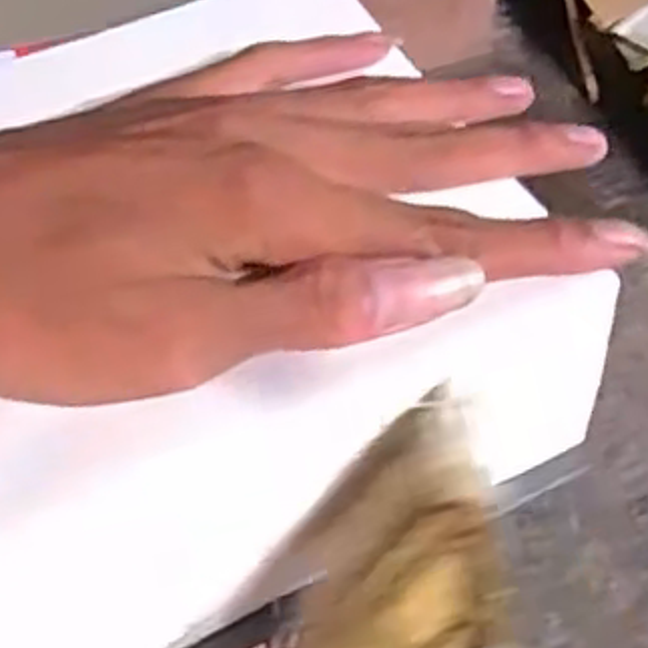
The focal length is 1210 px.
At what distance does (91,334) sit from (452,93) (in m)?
0.121

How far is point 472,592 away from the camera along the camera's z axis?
0.231 meters

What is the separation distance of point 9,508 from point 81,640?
0.052 meters

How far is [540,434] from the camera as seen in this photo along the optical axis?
0.327 metres

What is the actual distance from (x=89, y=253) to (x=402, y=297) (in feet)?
0.235

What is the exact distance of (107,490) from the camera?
0.863 feet

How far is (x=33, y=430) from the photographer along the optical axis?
270 mm

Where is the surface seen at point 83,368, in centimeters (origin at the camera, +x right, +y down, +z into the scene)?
(-5.2, 0.9, 26.9)

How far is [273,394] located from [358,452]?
0.025 metres

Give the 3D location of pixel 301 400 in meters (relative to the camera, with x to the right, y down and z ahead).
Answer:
(-0.005, 0.016, 0.271)

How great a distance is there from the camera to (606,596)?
1173mm

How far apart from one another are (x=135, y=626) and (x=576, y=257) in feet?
0.445

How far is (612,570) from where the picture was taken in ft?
3.906

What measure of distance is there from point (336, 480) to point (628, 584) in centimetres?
97.0

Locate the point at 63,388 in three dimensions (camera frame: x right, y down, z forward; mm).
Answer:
(-57, 14, 273)

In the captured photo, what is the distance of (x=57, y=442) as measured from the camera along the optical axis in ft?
0.875

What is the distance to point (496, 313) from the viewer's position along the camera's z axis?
284 mm

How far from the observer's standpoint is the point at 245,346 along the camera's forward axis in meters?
0.271
